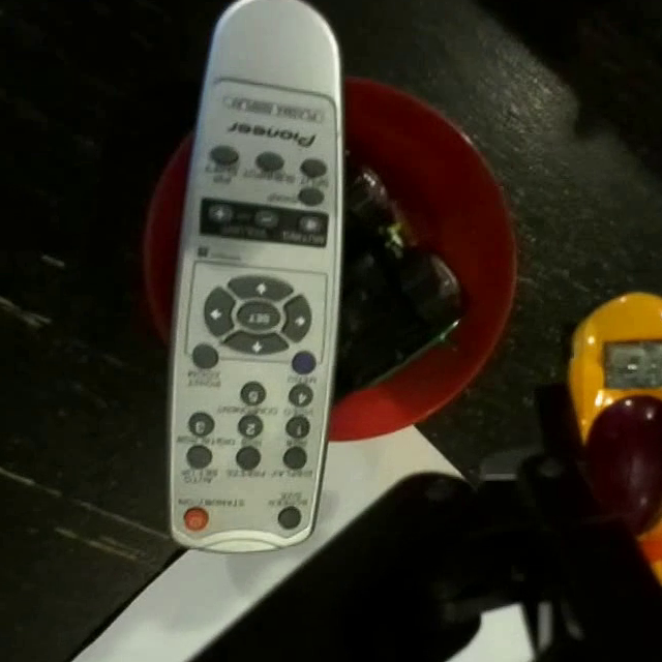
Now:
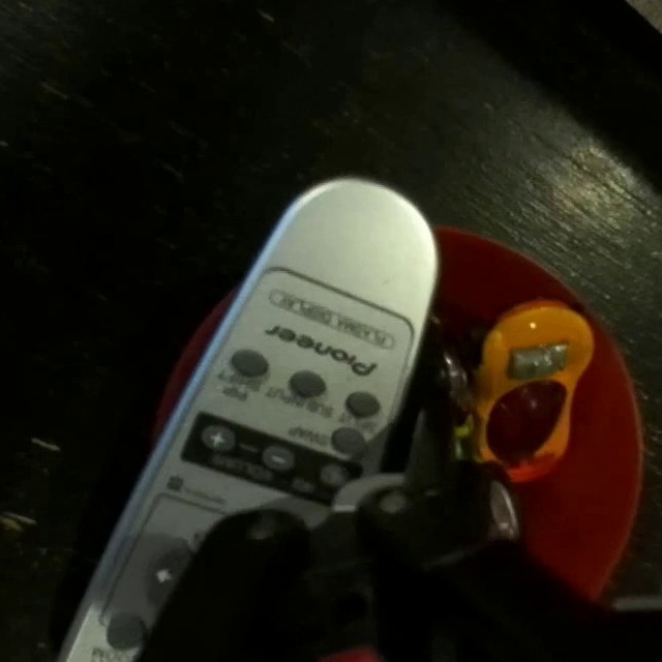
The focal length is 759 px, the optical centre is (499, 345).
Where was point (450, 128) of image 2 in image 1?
[371, 9]
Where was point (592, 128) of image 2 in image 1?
[491, 10]
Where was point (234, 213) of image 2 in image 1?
[192, 78]
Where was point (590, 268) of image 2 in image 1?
[488, 132]
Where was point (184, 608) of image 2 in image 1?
on the gripper
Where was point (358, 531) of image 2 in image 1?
on the gripper
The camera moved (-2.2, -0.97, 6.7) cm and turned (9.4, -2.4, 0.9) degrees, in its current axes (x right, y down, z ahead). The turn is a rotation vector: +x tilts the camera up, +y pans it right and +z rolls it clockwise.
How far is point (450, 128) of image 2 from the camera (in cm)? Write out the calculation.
In image 1: (371, 9)
Lens distortion: small
Corrected for the turn = (371, 9) rotated by (-9.4, 2.4, -0.9) degrees = (406, 152)
Shift in x = 406 - 450 = -44 px
Pixels from centre = 406 - 499 = -93 px
Depth = (focal length * move right - pixels from centre * move ahead) / shift = (759 * (-2.2) - (-93) * 6.7) / (-44) = (-1669.8 - (-623.1)) / (-44) = -1046.7 / (-44) = 23.8 cm
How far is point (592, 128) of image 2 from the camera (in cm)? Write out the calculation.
In image 1: (491, 10)
Lens distortion: small
Corrected for the turn = (491, 10) rotated by (-9.4, 2.4, -0.9) degrees = (518, 150)
Shift in x = 518 - 592 = -74 px
Pixels from centre = 518 - 499 = 19 px
Depth = (focal length * move right - pixels from centre * move ahead) / shift = (759 * (-2.2) - 19 * 6.7) / (-74) = (-1669.8 - 127.3) / (-74) = -1797.1 / (-74) = 24.3 cm
